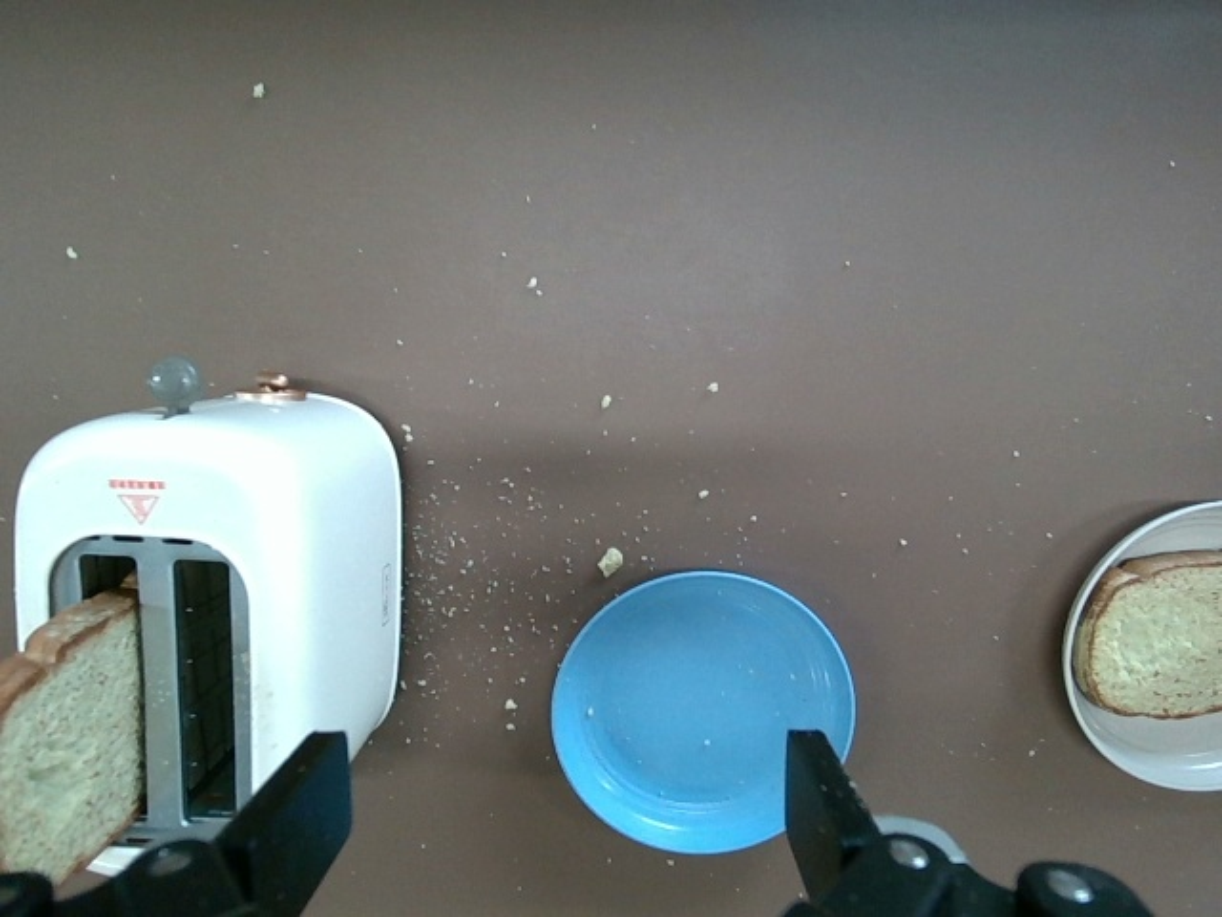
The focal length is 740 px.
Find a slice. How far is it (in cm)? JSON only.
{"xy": [69, 692], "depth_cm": 29.6}
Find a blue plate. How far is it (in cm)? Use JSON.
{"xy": [684, 682], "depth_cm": 49.8}
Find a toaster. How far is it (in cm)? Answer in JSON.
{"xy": [249, 505], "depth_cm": 31.9}
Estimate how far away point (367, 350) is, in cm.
46.8
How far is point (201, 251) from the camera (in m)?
0.46
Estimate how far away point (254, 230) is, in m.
0.46
